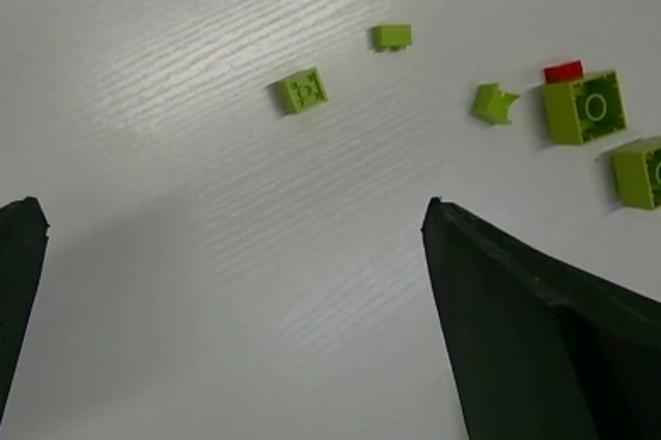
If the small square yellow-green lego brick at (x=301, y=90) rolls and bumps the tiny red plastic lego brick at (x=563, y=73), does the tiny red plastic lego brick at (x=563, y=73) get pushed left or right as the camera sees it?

Right

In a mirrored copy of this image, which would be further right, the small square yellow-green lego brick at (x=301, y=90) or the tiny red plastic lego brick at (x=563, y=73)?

The small square yellow-green lego brick

